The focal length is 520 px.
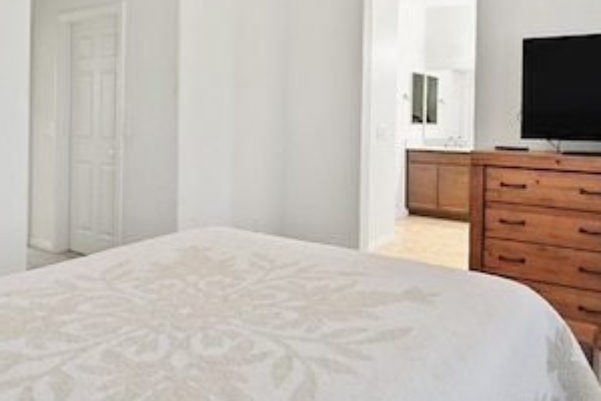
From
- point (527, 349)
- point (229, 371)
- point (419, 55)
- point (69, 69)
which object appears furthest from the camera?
point (419, 55)

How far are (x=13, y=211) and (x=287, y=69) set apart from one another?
8.34ft

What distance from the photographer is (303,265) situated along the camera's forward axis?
5.80 feet

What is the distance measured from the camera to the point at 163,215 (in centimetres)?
392

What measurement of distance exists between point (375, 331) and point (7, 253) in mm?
2441

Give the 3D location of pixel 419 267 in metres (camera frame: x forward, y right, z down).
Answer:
(1.77, 0.40, 0.21)

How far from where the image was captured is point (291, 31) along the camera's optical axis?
456 centimetres

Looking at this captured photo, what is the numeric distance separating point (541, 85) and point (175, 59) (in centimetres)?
252

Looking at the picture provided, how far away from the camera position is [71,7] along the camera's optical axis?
4.35m

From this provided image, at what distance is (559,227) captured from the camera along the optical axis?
2904mm

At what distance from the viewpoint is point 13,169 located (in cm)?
292

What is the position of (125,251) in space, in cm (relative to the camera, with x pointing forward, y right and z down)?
(196, -62, 17)

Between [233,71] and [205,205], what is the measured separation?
110 centimetres

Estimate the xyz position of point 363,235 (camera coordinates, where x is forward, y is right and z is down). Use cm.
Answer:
(435, 53, 26)

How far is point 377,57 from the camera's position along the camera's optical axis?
450 centimetres

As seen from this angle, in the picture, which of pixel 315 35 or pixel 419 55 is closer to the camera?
pixel 315 35

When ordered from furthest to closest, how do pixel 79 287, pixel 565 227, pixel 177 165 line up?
pixel 177 165 > pixel 565 227 > pixel 79 287

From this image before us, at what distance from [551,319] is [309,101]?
3333 mm

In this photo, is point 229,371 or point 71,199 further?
point 71,199

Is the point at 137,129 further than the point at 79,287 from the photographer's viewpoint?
Yes

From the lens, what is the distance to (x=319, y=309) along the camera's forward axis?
1389 millimetres

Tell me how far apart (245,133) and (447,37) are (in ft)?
11.7

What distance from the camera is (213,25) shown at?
154 inches
